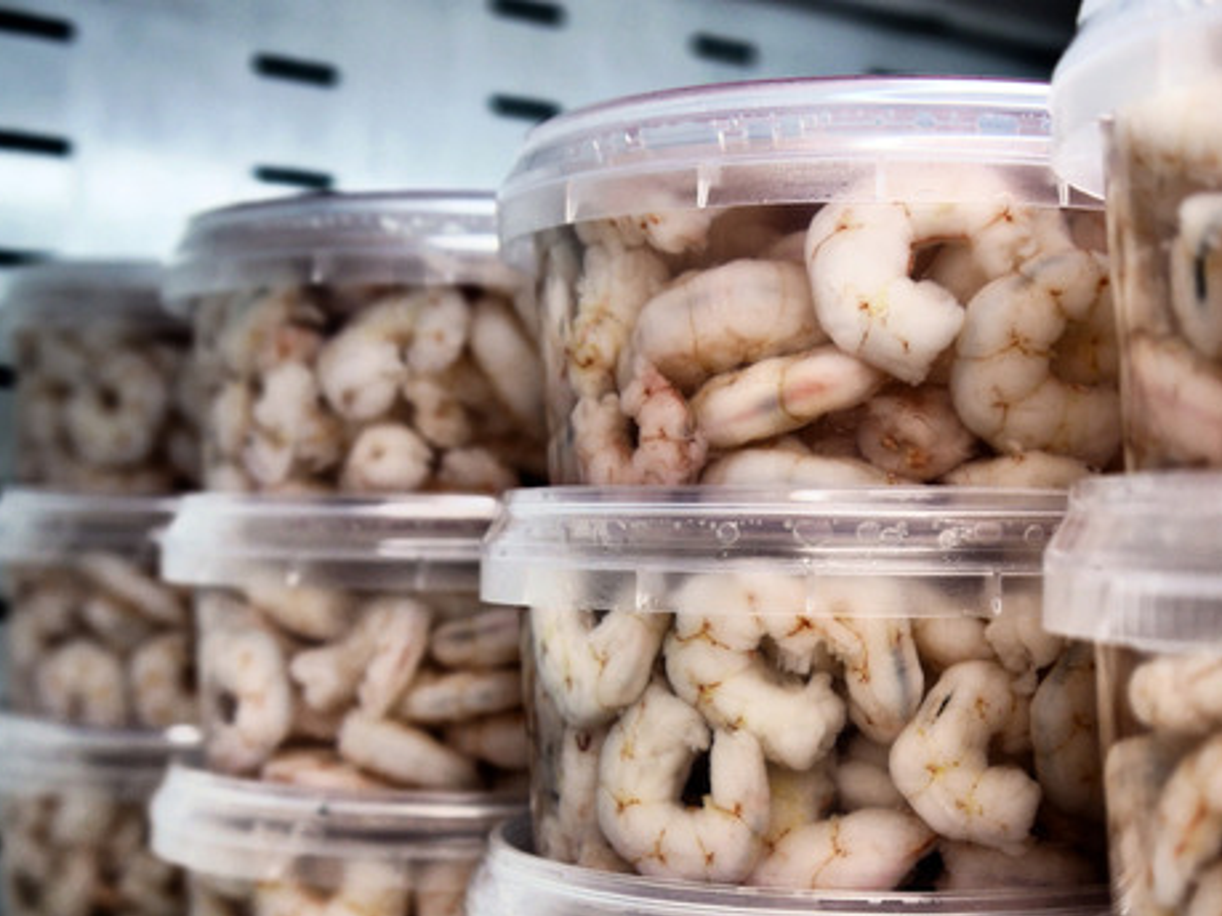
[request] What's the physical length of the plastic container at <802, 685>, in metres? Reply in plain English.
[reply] close to 0.115 meters
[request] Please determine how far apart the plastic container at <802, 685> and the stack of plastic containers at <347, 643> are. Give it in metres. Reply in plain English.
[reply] They're about 0.161 meters apart.
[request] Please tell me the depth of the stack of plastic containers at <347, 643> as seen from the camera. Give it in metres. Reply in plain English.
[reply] It's roughly 0.628 meters from the lens.
